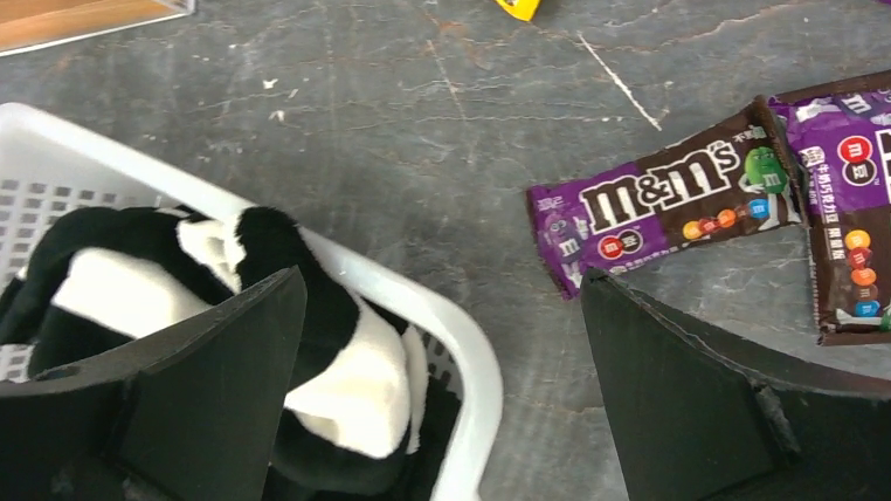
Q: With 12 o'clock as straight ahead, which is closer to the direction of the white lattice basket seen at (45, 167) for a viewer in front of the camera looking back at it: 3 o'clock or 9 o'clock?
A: 3 o'clock.
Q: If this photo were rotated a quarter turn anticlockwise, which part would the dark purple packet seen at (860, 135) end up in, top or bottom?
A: Top.
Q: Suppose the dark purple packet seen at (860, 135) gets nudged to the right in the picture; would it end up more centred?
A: No.
